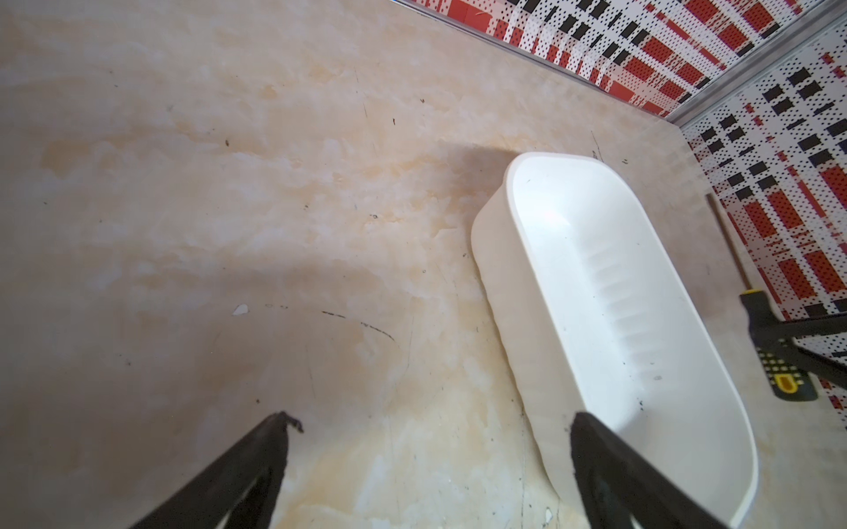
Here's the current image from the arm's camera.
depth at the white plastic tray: 277mm
